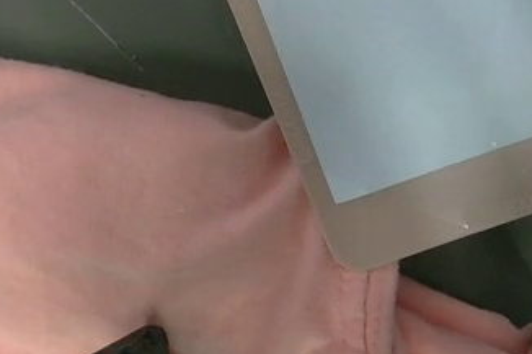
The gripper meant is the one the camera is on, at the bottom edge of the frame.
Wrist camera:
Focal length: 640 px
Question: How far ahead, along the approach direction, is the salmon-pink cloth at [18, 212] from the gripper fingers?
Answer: approximately 10 mm

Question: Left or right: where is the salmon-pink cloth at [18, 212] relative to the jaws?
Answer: left

